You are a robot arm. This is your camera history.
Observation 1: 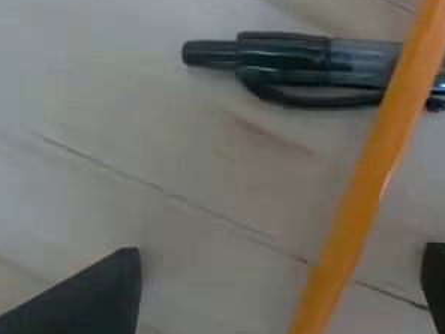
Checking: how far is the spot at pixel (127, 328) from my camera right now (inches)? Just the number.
3.8
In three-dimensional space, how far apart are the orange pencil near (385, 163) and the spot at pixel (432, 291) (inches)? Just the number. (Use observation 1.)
1.2
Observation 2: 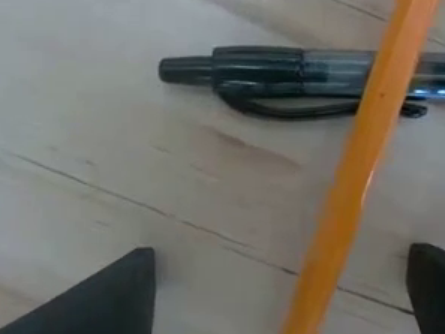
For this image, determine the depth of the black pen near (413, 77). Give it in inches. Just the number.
3.9
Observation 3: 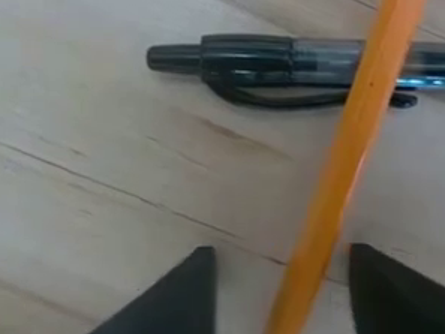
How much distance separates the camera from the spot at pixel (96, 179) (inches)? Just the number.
4.2
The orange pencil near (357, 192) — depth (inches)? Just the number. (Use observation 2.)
3.8
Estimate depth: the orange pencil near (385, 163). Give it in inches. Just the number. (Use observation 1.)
3.7
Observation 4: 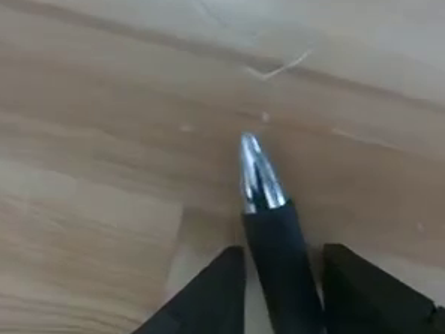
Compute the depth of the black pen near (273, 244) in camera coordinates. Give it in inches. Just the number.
4.0
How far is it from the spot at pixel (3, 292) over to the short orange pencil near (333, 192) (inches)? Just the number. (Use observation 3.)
3.0
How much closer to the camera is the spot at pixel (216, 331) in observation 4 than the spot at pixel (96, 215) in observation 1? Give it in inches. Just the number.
1.7
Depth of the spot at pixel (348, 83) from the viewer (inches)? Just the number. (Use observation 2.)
3.9
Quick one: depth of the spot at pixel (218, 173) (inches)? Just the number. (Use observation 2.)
4.2
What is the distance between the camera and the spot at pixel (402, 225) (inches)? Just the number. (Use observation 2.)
4.2
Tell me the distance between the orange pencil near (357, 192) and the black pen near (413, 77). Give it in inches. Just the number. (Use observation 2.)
1.0
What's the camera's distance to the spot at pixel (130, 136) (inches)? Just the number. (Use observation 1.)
4.2
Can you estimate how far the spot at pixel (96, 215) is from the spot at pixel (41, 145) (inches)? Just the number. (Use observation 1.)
0.8
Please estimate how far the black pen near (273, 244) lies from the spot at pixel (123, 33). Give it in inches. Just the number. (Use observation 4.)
2.1
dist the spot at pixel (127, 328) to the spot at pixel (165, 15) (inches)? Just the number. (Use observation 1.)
2.5
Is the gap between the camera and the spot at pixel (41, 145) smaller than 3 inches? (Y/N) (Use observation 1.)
N.
